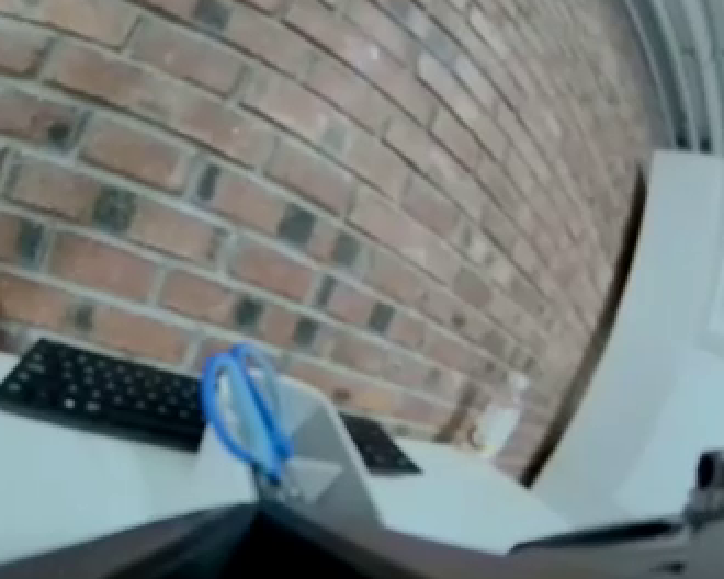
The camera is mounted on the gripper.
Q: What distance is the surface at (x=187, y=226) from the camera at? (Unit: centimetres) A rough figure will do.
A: That's 30 cm.
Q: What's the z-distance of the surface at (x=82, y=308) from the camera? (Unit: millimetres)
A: It's 245 mm away.
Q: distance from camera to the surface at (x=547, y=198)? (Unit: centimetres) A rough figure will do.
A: Its depth is about 71 cm.
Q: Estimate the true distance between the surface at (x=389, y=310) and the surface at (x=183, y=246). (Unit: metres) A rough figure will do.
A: The distance is about 0.30 m.
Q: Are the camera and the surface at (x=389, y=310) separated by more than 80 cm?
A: No
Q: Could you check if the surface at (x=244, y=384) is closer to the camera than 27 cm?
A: Yes
